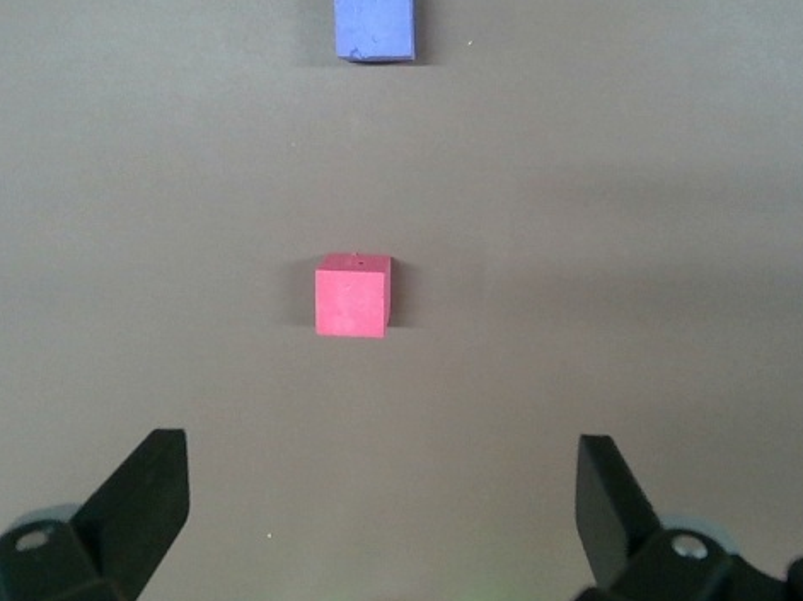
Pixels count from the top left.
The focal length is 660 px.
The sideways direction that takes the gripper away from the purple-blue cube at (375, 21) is right.
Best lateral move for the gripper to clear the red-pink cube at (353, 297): right.
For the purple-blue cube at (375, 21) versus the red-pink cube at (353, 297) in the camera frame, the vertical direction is up.
